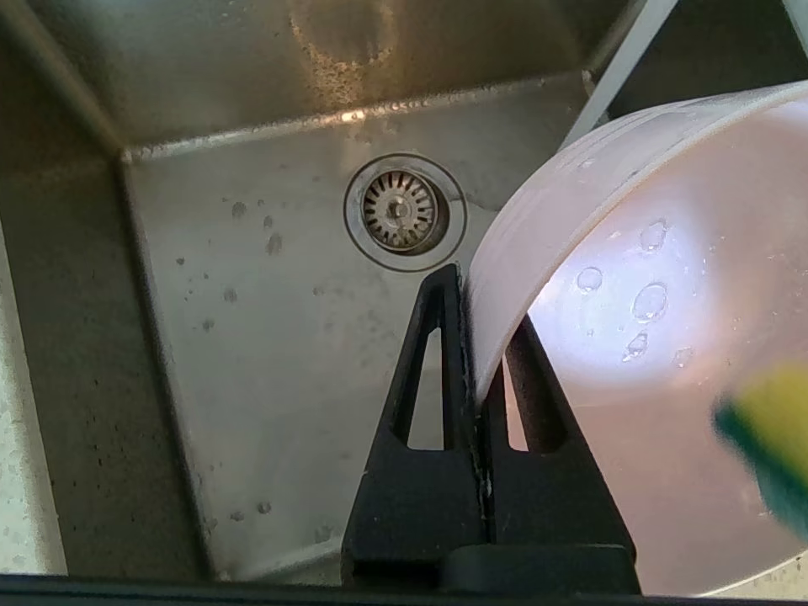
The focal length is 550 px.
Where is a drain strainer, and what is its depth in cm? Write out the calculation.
Position in the image: (404, 209)
Endpoints: (345, 212), (464, 212)
Size in pixels = 464 - 345 = 119 px
Real size ≈ 11.3 cm
Distance from the camera = focal length · real size / size in pixels = 550 · 11.3 / 119 = 52.2 cm
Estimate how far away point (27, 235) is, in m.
0.278
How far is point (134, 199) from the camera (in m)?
0.474
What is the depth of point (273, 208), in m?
0.495
